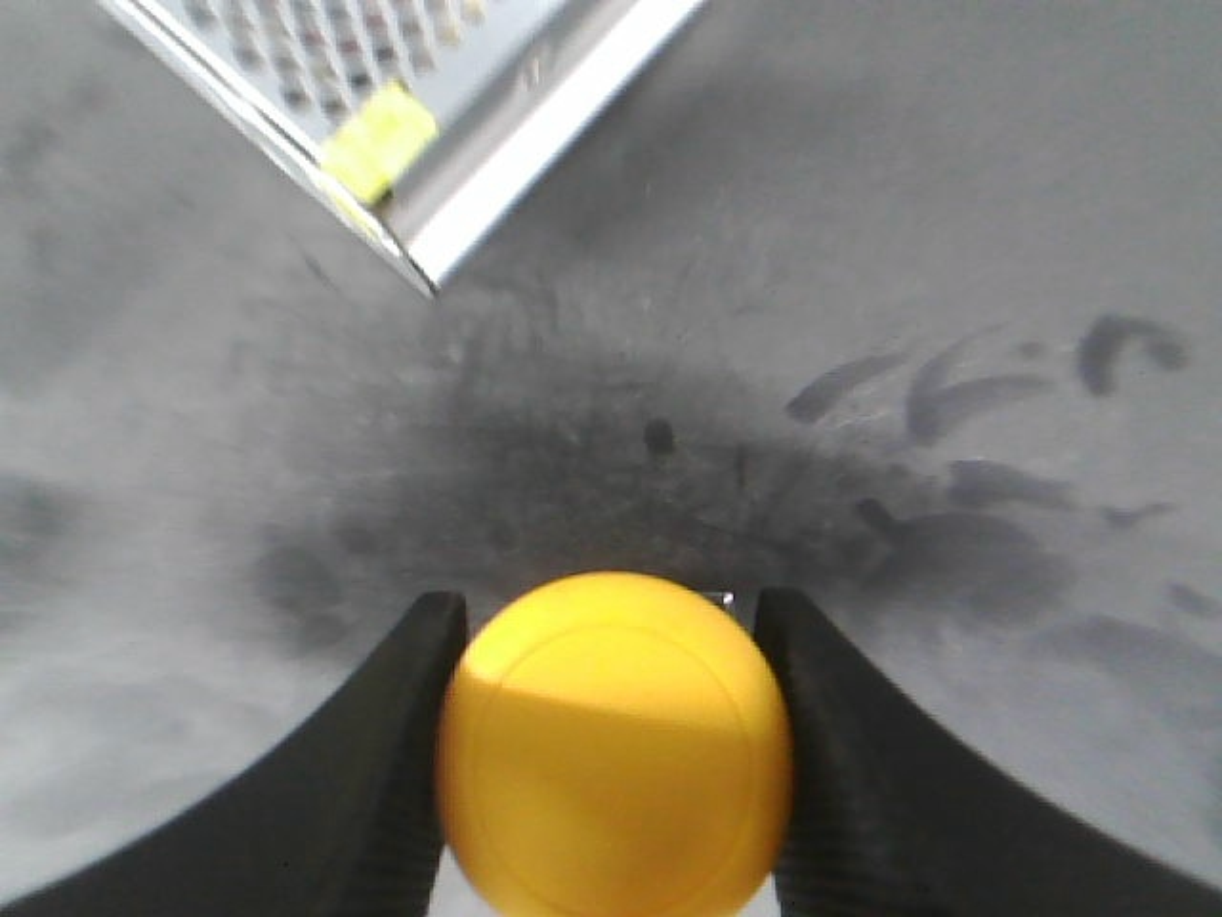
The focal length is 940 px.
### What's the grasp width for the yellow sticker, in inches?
0.5 in.

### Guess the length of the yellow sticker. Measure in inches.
0.7 in.

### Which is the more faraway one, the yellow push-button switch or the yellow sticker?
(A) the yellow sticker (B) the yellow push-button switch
A

